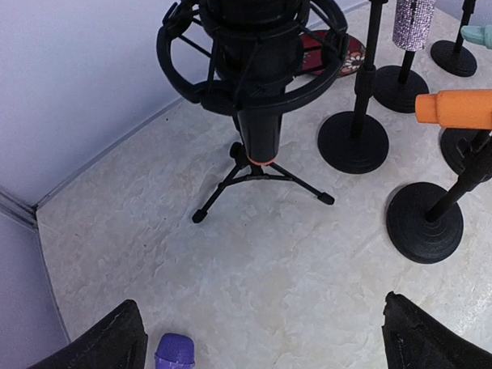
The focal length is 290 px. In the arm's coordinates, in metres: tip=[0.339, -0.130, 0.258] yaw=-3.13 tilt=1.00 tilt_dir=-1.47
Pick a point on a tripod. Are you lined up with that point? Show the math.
Tripod: at (259, 173)
Spot straight below the gripper: (293, 325)
Offset right in the image ~ -0.034 m
Offset up in the image ~ 0.197 m
Image right, in the arm's axes = (cos(yaw), sin(yaw)) = (cos(-3.13), sin(-3.13)) = (-1.000, -0.012)
Image up, in the arm's axes = (-sin(yaw), cos(yaw)) = (0.012, -1.000)
Move = offset right * image right + offset up * image up = -0.034 * (-1.000, -0.012) + 0.197 * (0.012, -1.000) = (0.036, -0.197) m
Goal = tip + move = (0.339, -0.130) + (0.036, -0.197) = (0.375, -0.327) m
Length of the move = sqrt(0.036**2 + (-0.197)**2) = 0.200 m
Lined up (within 0.02 m)? 0.200 >= 0.02, so no
